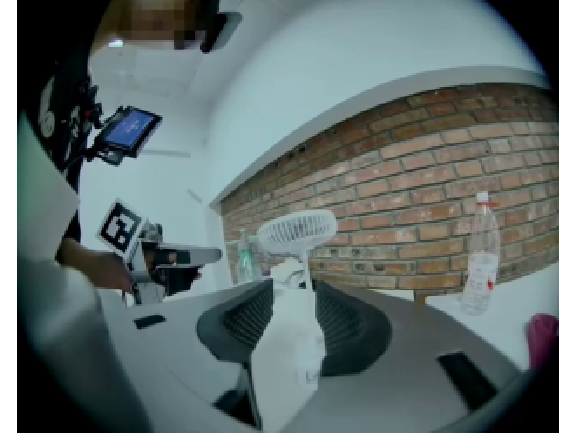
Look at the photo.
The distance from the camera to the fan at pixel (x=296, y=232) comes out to 18.4cm.
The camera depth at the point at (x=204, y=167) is 142.4cm.
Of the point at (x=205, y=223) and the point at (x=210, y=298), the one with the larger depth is the point at (x=205, y=223).
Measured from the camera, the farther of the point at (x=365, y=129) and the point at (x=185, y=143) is the point at (x=185, y=143).
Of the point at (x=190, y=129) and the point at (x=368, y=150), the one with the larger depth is the point at (x=190, y=129).
